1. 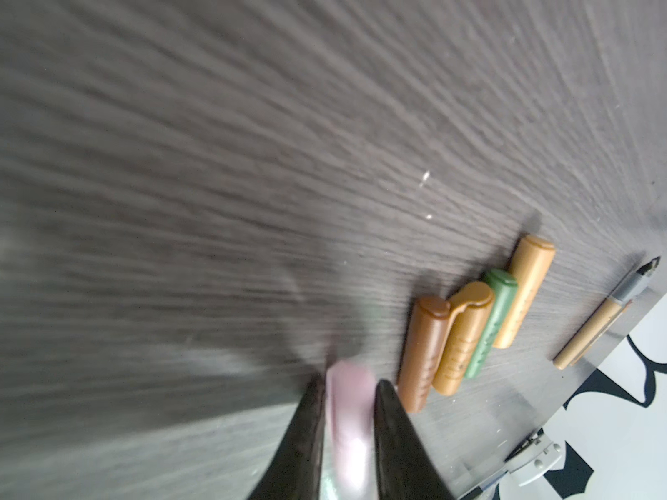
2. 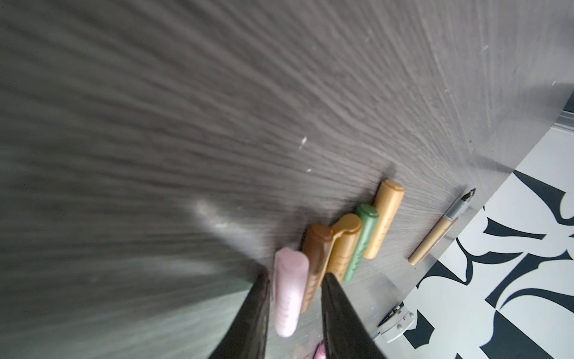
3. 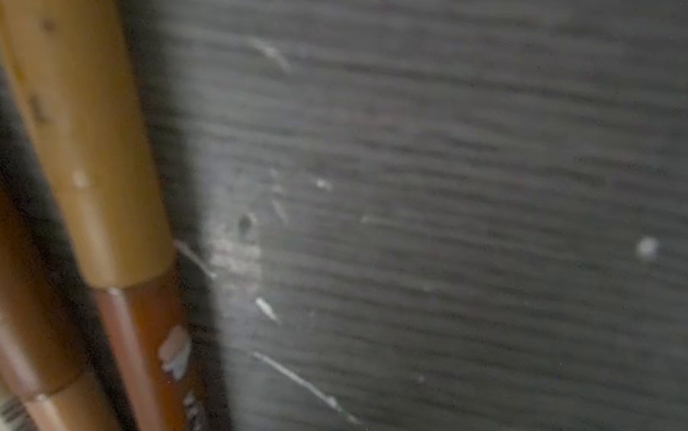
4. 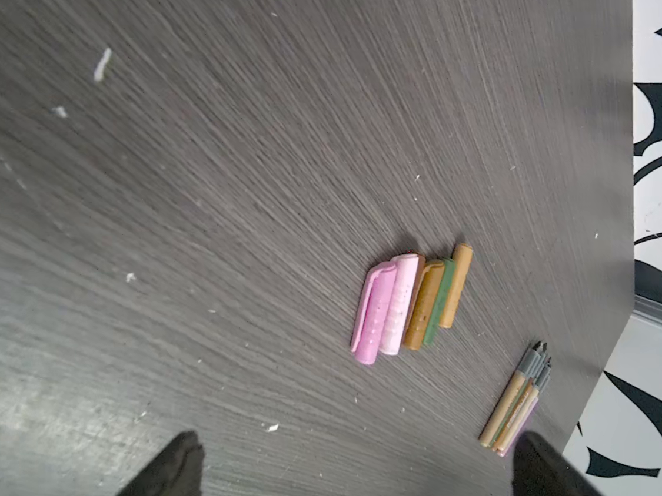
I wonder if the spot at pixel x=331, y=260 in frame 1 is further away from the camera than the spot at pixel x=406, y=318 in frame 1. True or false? false
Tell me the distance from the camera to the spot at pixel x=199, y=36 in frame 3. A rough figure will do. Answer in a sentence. The range from the camera to the spot at pixel x=199, y=36 in frame 3 is 67 millimetres.
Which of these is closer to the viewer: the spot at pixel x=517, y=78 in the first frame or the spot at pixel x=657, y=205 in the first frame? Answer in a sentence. In the comparison between the spot at pixel x=517, y=78 in the first frame and the spot at pixel x=657, y=205 in the first frame, the closer to the camera is the spot at pixel x=517, y=78 in the first frame.
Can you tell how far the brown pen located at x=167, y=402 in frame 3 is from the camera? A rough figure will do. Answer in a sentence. The range from the camera to the brown pen located at x=167, y=402 in frame 3 is 75 millimetres.
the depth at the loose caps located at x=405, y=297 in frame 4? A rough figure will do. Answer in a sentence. The loose caps located at x=405, y=297 in frame 4 is at a depth of 231 millimetres.
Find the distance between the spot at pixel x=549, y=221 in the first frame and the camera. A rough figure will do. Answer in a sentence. The camera sees the spot at pixel x=549, y=221 in the first frame at a depth of 117 millimetres.
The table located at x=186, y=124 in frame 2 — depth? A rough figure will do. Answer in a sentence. The image puts the table located at x=186, y=124 in frame 2 at a depth of 45 millimetres.
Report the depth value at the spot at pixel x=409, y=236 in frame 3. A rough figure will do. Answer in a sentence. The distance from the camera to the spot at pixel x=409, y=236 in frame 3 is 72 millimetres.
